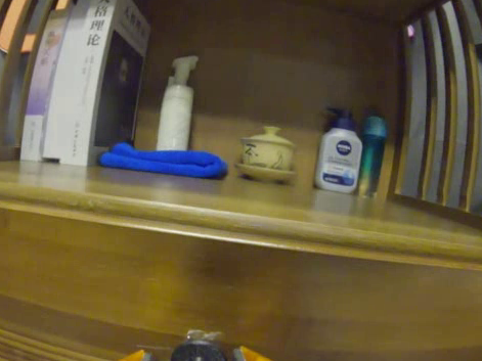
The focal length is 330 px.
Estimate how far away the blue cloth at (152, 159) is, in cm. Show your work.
True size ≈ 14.1 cm
Edges: (104, 154), (226, 167)
Size in the image = √((226 − 104)² + (167 − 154)²) = 123 px
Distance from the camera = focal length × true size / size in the image = 330 × 14.1 / 123 = 37.8 cm
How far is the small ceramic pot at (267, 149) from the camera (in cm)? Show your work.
True size ≈ 6.8 cm
Edges: (242, 146), (293, 149)
Size in the image = √((293 − 242)² + (149 − 146)²) = 51 px
Distance from the camera = focal length × true size / size in the image = 330 × 6.8 / 51 = 44.0 cm
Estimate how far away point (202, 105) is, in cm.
47.8
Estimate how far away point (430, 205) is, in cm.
34.4
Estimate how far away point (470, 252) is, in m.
0.138
